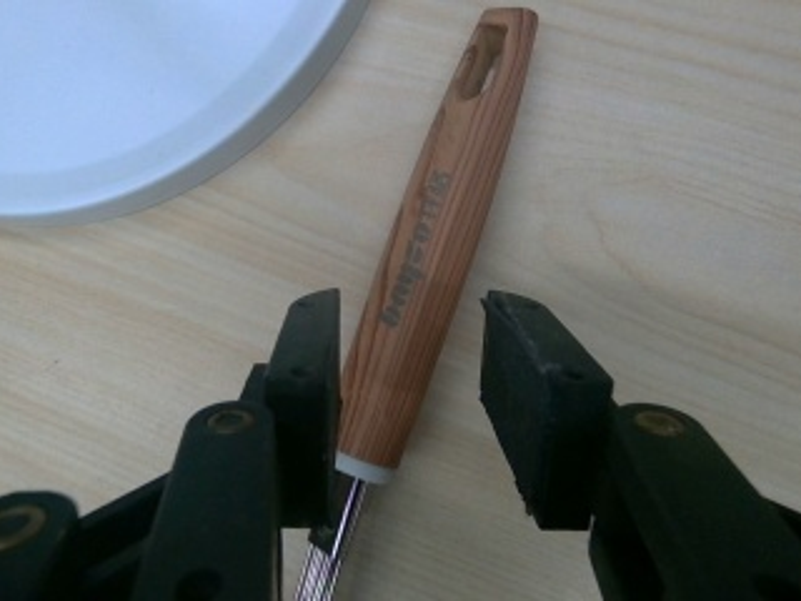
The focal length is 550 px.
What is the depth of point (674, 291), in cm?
13.8
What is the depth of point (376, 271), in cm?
13.6
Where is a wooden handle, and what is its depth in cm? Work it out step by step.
Location: (409, 306)
Edge pixels: (394, 227), (472, 253)
Apparent span = √((472 − 394)² + (253 − 227)²) = 82 px
Physical span ≈ 2.0 cm
Depth = focal length × physical span / apparent span = 550 × 2.0 / 82 = 13.4 cm
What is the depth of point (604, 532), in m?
0.071
